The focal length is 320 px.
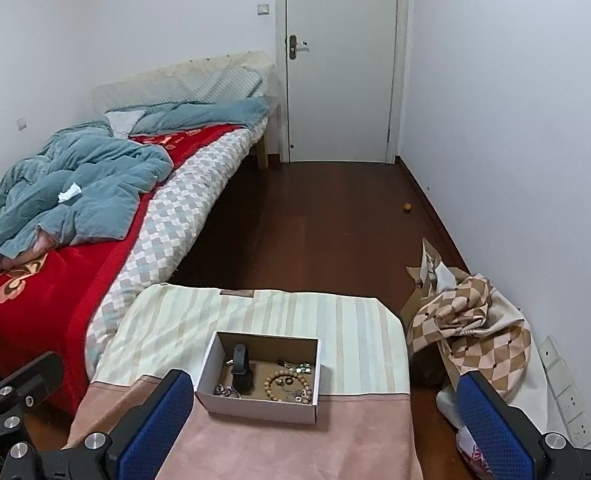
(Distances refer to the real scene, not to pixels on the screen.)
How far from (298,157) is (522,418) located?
2583mm

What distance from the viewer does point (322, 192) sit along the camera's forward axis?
2068 millimetres

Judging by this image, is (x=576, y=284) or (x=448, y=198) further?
(x=448, y=198)

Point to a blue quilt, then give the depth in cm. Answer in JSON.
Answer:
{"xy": [65, 185], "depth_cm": 95.0}

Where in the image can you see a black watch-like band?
[240, 370]

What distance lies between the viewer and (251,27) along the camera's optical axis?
6.300ft

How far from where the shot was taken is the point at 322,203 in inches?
76.37

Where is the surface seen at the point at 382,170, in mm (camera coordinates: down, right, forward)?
(-550, 661, 2369)

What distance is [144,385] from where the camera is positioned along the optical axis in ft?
1.513

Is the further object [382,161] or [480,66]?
[382,161]

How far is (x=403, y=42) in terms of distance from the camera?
1.911m

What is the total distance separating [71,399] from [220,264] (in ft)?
3.231

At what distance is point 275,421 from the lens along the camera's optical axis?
1.404ft

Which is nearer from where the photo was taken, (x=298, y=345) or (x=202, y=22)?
(x=298, y=345)

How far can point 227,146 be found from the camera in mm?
1504

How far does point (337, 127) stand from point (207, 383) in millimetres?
2258

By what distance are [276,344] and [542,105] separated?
97.9 centimetres

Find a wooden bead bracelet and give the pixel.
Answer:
(289, 386)

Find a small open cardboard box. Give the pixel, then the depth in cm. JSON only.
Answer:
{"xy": [260, 408], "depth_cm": 40.7}

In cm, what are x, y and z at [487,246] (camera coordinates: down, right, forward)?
(0.8, 75.8, 109.1)

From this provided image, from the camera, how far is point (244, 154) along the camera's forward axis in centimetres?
160.8
